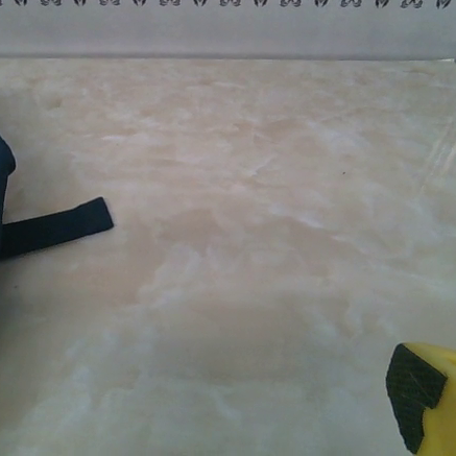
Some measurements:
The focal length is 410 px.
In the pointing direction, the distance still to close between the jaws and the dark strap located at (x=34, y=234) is 14 cm.
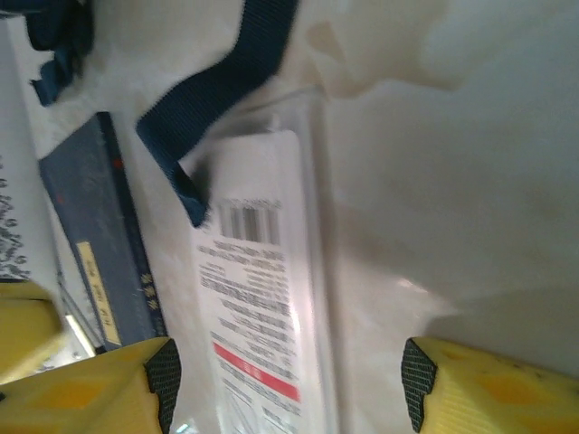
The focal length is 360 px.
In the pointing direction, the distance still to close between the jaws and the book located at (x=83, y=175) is 18 cm.
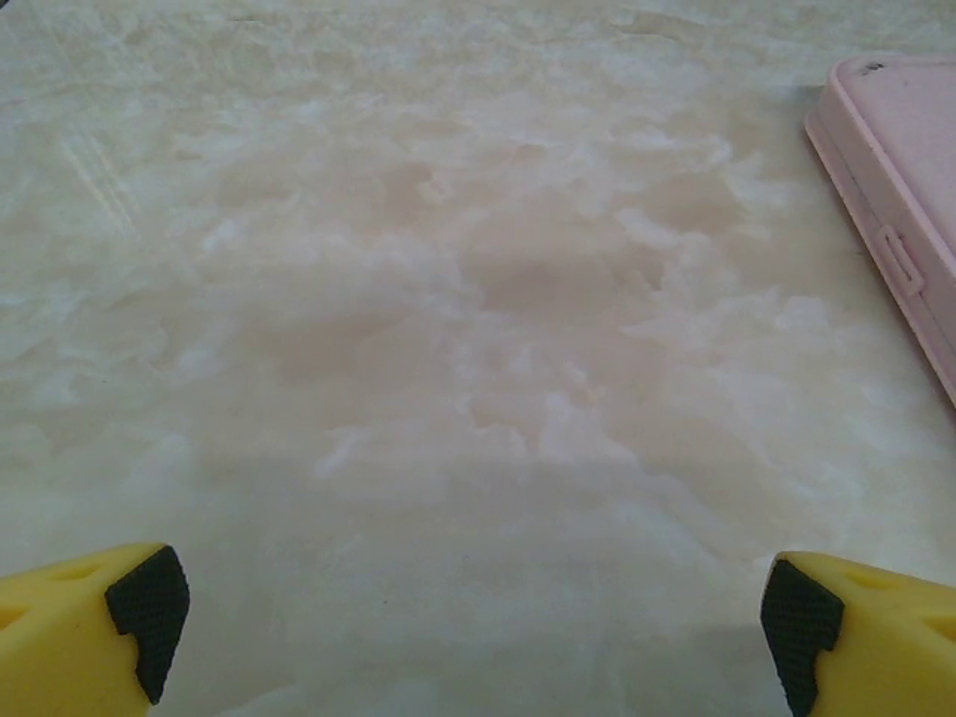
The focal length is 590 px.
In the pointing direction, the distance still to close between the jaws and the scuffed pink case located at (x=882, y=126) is 15 cm.
